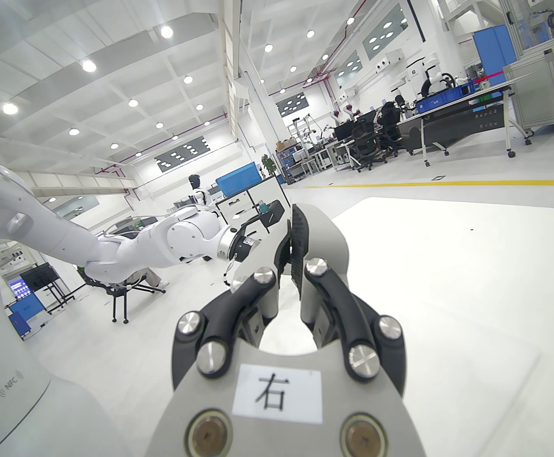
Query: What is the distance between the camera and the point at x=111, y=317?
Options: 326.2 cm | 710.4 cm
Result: 326.2 cm
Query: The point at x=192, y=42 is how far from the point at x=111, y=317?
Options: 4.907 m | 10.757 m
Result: 4.907 m
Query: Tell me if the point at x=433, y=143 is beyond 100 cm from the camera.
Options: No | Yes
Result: Yes
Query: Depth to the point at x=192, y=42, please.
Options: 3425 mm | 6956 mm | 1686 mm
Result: 3425 mm
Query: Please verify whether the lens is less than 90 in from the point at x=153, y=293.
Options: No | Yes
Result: No
